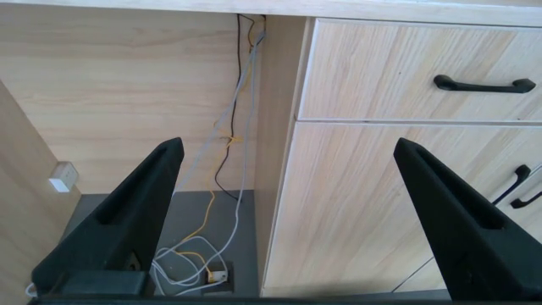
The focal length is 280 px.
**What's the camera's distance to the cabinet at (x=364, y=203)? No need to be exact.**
Around 0.54 metres.

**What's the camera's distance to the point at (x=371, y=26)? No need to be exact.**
Around 0.28 metres.

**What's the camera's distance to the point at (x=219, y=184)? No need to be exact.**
Around 1.17 metres.

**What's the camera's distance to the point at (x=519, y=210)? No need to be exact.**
Around 0.59 metres.

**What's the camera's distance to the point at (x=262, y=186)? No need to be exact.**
Around 0.76 metres.

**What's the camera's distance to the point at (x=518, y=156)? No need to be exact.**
Around 0.45 metres.

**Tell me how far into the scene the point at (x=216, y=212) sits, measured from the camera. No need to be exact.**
Around 1.13 metres.

